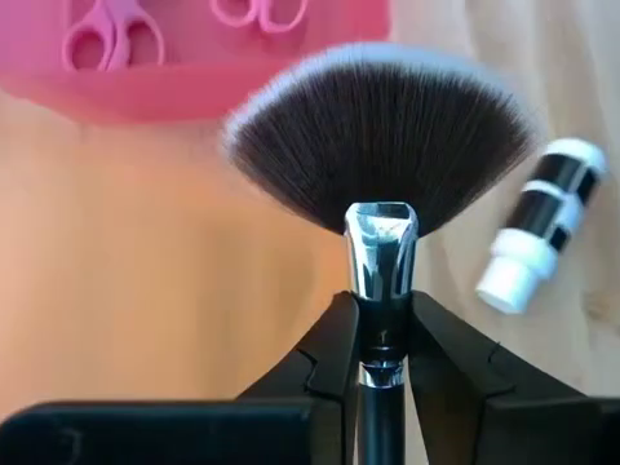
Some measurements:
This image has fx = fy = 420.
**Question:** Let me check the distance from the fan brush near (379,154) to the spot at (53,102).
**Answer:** 19.3 centimeters

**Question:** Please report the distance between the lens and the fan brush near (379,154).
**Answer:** 9.3 centimeters

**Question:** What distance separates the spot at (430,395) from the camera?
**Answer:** 7.9 centimeters

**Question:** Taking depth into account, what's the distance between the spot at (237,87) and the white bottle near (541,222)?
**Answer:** 16.7 centimeters

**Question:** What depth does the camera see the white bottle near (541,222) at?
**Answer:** 20.5 centimeters

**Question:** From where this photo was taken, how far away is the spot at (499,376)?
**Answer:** 6.1 centimeters

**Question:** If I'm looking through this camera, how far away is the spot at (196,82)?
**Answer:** 20.2 centimeters

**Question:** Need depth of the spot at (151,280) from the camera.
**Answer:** 23.4 centimeters

